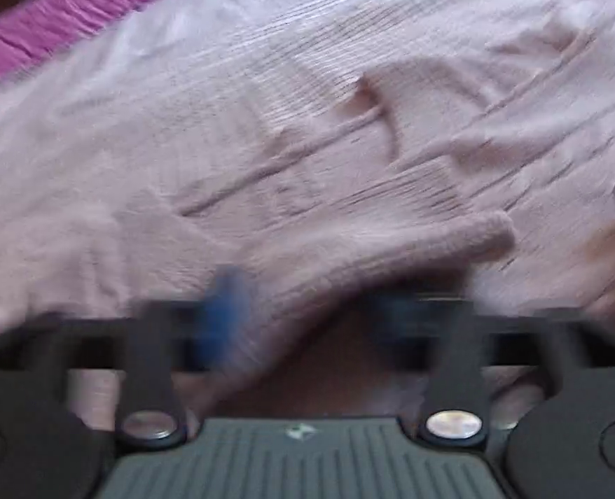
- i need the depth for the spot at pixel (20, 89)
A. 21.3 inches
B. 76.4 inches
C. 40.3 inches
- C.
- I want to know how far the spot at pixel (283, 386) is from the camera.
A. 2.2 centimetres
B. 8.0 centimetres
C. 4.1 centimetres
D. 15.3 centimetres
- D.
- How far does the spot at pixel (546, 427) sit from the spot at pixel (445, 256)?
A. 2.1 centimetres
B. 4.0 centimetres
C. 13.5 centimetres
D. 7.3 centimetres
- D.
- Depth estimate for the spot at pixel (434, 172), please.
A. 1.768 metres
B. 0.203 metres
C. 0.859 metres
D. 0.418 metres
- B.
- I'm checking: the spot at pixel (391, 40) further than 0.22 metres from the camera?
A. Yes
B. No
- A.
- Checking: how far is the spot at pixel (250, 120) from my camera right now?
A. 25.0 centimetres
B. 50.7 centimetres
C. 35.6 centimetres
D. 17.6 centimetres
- C.
